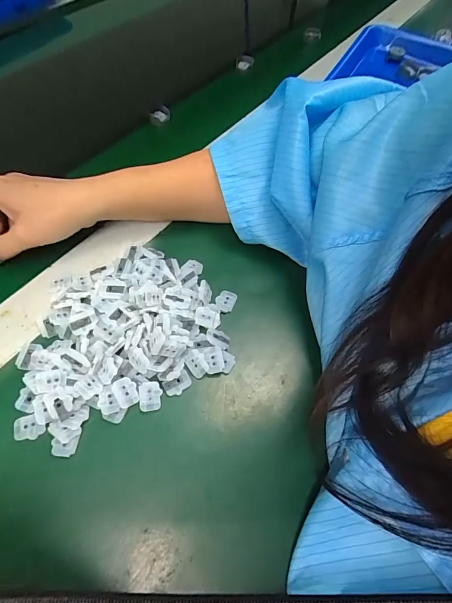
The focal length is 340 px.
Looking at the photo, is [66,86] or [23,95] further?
[66,86]

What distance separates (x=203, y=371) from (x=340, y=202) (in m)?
0.169

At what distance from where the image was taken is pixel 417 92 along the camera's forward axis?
23.6 centimetres

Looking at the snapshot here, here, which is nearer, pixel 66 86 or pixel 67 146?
pixel 67 146

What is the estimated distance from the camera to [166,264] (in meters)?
0.315

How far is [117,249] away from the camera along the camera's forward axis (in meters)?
0.339

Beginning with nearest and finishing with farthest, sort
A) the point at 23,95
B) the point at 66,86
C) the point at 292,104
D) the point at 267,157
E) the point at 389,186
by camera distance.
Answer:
1. the point at 389,186
2. the point at 292,104
3. the point at 267,157
4. the point at 23,95
5. the point at 66,86

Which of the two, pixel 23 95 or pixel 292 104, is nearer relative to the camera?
pixel 292 104

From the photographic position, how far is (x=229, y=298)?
31.5 centimetres

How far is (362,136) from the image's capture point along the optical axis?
9.76 inches

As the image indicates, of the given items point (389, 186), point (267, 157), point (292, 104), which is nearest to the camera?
point (389, 186)

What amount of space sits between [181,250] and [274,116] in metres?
0.150

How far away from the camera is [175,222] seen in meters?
0.355

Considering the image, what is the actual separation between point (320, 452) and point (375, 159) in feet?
0.716

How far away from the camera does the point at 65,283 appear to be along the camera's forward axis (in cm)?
31.0

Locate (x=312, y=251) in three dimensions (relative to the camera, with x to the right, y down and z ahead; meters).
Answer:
(0.069, -0.040, 0.273)

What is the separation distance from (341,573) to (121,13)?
932mm

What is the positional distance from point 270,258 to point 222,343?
10.4cm

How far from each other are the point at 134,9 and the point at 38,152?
40.3 cm

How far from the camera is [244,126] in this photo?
32.4cm

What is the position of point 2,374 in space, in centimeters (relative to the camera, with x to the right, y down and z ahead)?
(-18.1, 5.9, 27.6)

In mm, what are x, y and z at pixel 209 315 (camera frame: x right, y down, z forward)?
(-15, 12, 299)

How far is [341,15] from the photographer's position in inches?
29.33
